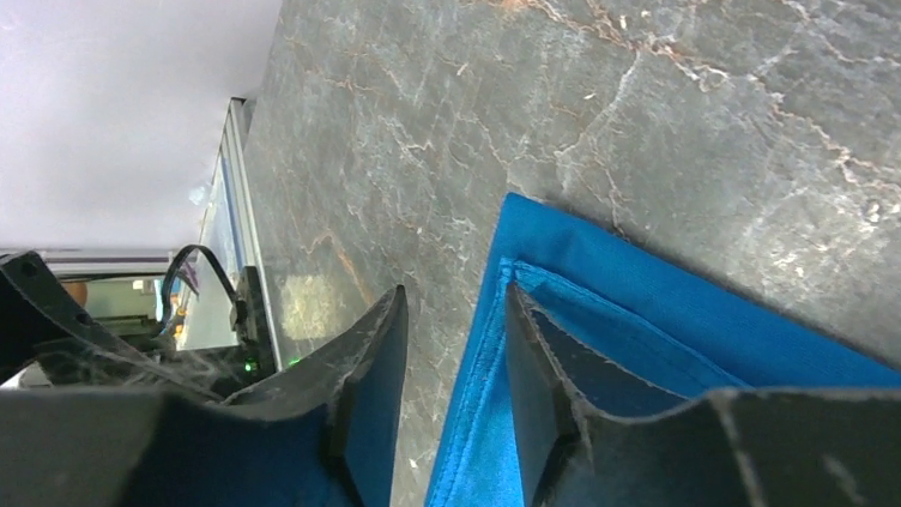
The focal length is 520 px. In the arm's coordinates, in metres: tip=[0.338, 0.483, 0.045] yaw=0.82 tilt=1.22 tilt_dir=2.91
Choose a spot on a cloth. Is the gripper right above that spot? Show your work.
Cloth: pixel (697, 339)
Spot straight below the gripper: (539, 294)
Error right in the picture ≈ 0.057 m
Error up in the picture ≈ -0.008 m
Picture right, in the arm's axes = (cos(yaw), sin(yaw)) = (cos(0.82), sin(0.82)) = (0.682, 0.731)
Picture up, in the arm's axes = (-sin(yaw), cos(yaw)) = (-0.731, 0.682)
Move = error right · picture right + error up · picture up = 0.057 · (0.682, 0.731) + (-0.008) · (-0.731, 0.682) = (0.045, 0.036) m
Target = tip + move = (0.338, 0.483) + (0.045, 0.036) = (0.383, 0.519) m
Distance to move = √(0.045² + 0.036²) = 0.058 m
Lined up (within 0.02 m)? 0.058 ≥ 0.02, so no
